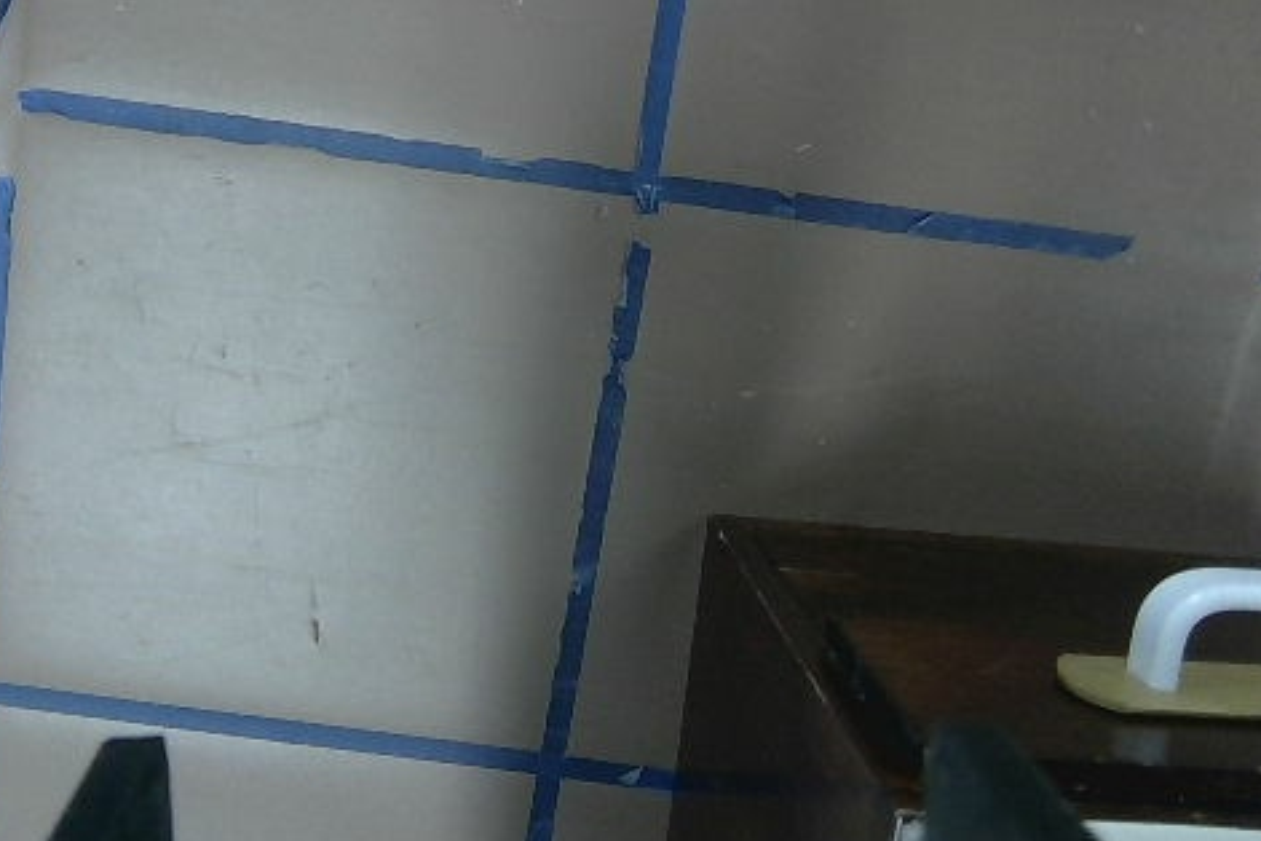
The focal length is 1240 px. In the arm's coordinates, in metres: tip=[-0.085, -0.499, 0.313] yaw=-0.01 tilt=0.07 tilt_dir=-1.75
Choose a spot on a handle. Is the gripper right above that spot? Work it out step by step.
Handle: at (1195, 595)
Going straight down, the gripper lands at: (485, 326)
Offset right in the image: about 0.190 m
Offset up in the image: about -0.050 m
Image right, in the arm's axes = (cos(yaw), sin(yaw)) = (cos(-0.01), sin(-0.01)) = (1.000, -0.010)
Image up, in the arm's axes = (-sin(yaw), cos(yaw)) = (0.010, 1.000)
Move = offset right * image right + offset up * image up = 0.190 * (1.000, -0.010) + (-0.050) * (0.010, 1.000) = (0.190, -0.052) m
Goal = tip + move = (-0.085, -0.499) + (0.190, -0.052) = (0.105, -0.551) m
Distance to move = sqrt(0.190^2 + (-0.052)^2) = 0.197 m
Lined up (within 0.02 m)? 0.197 >= 0.02, so no
